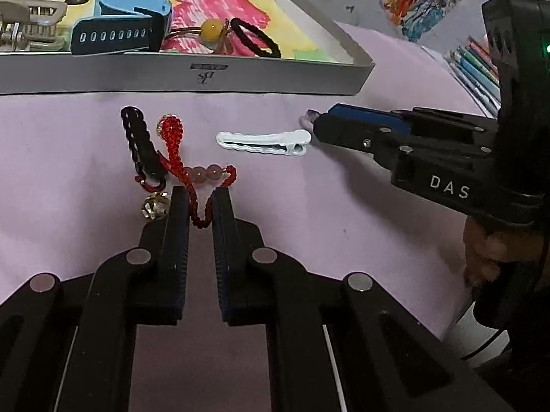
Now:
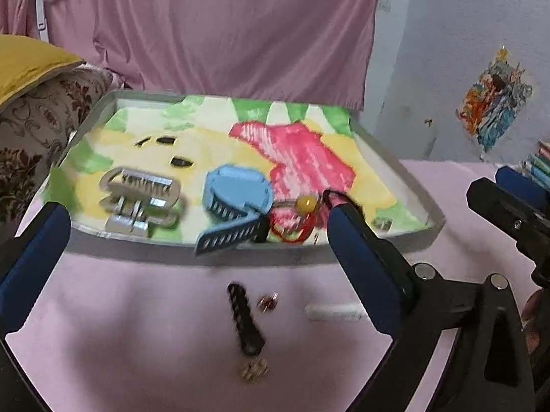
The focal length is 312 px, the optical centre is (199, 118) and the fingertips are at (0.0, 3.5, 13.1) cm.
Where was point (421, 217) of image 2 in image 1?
[346, 62]
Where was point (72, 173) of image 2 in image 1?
out of view
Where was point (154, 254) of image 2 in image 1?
[34, 71]
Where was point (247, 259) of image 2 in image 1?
[143, 80]
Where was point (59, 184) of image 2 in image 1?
out of view
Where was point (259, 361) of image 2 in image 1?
[161, 196]
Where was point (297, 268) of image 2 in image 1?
[204, 94]
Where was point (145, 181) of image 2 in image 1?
[29, 7]
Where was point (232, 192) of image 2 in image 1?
[122, 3]
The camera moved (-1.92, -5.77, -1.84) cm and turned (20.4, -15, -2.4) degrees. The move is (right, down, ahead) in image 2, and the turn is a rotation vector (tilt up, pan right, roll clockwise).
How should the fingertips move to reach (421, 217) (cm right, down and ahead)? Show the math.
Match in image 1: (346, 62)
Lens distortion: too large to triangulate
Estimated depth ≈ 24.9 cm
Right of the camera ≈ 22.9 cm
Down from the camera ≈ 10.2 cm
From the fingertips = (right, down, depth) − fingertips = (22.9, 10.2, 24.9) − (0.0, 3.5, 13.1) = (22.9, 6.7, 11.8) cm
Is that point where the fingertips would close? no
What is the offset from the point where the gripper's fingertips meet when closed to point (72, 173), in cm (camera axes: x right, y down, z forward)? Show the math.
Match in image 1: out of view, so can't triangulate
Estimated depth ≈ 25.1 cm
Right of the camera ≈ -11.0 cm
Down from the camera ≈ 4.8 cm
From the fingertips = (right, down, depth) − fingertips = (-11.0, 4.8, 25.1) − (0.0, 3.5, 13.1) = (-11.0, 1.3, 12.0) cm
Is that point where the fingertips would close? no
